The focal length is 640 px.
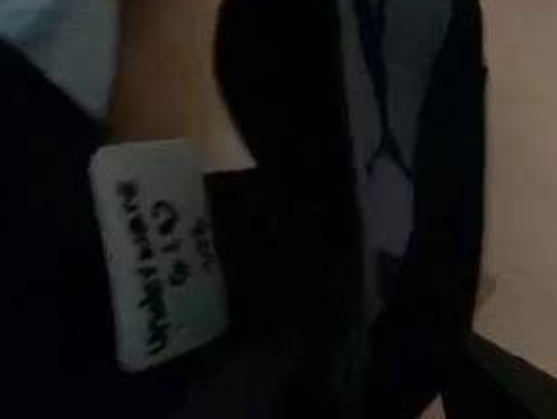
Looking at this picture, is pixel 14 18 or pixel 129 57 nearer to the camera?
pixel 14 18

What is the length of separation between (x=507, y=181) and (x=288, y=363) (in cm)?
11.1

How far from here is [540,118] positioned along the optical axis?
176 millimetres

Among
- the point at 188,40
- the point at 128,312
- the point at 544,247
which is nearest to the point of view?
the point at 128,312

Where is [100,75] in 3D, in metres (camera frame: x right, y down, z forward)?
(-0.052, -0.039, 0.191)

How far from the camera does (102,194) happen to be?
13.5 cm

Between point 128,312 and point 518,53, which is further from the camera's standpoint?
point 518,53

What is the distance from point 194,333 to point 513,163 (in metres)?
0.099

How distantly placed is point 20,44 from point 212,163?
0.212 ft

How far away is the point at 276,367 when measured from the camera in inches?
3.39

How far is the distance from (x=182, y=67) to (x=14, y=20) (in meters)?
0.065

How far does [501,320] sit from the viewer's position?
16.7cm

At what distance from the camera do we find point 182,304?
15.1 cm

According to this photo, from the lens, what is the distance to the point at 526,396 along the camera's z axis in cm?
7.4

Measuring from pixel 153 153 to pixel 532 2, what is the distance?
0.118 m

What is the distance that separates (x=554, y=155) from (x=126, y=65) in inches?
5.27

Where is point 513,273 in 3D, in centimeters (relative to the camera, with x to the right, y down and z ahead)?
(6.4, 1.7, 16.9)

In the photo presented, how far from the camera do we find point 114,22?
0.200m

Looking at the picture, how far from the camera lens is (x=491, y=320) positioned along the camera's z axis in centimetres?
16.8

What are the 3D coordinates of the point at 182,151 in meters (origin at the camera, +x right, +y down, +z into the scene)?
(-0.023, -0.014, 0.158)

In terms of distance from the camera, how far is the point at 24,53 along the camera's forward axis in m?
0.148

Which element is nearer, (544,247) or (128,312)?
(128,312)

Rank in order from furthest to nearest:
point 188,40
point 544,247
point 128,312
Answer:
point 188,40 → point 544,247 → point 128,312
